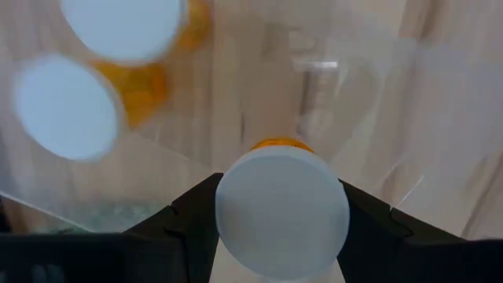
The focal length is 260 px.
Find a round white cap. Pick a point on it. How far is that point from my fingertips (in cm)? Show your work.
Where the fingertips would meet: at (277, 188), depth ≈ 11.0 cm
Round white cap: at (126, 28), depth ≈ 9.2 cm
Forward = object depth − fingertip depth = 9.2 − 11.0 = -1.8 cm
Right of the fingertips ≈ -5.6 cm
Down from the fingertips ≈ -6.1 cm
Straight-line distance = √(forward² + right² + down²) = √((-1.8)² + (-5.6)² + (-6.1)²) = 8.5 cm
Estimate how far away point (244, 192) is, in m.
0.084
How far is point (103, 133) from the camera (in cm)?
10.8
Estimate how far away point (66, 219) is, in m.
0.214
